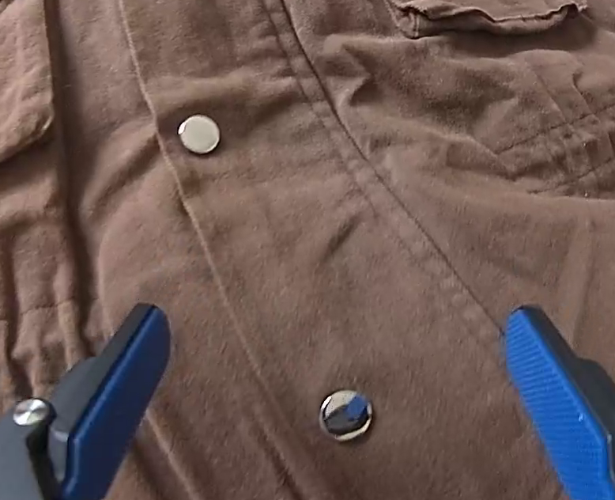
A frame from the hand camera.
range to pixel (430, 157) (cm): 18.1
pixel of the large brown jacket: (323, 98)
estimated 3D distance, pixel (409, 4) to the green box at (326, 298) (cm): Can't see any green box
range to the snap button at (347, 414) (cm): 14.0
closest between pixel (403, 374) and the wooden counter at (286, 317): Not in the image
